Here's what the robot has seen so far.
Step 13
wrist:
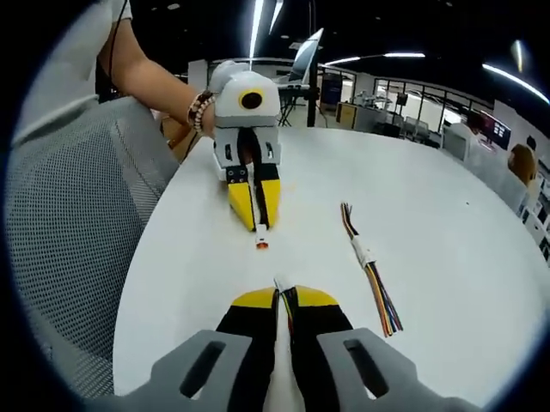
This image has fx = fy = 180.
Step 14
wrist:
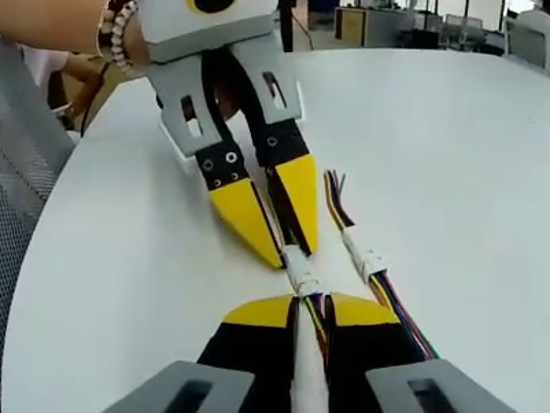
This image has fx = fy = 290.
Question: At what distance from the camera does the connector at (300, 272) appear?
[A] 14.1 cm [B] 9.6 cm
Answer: A

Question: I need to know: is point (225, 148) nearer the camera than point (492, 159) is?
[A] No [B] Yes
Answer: B

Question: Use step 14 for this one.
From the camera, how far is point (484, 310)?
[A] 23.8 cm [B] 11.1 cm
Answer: B

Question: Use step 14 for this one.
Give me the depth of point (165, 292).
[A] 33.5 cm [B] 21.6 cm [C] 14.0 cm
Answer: C

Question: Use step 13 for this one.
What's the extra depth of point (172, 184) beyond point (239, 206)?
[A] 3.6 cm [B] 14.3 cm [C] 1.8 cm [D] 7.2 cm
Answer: D

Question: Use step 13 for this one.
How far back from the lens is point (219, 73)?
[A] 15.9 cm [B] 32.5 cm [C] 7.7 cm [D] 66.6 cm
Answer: A

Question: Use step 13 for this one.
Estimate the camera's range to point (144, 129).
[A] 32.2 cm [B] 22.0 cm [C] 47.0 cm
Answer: B

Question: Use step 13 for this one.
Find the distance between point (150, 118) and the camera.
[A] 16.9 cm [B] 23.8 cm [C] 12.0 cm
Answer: B

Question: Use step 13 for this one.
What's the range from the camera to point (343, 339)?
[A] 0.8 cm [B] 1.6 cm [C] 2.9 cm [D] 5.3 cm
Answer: D

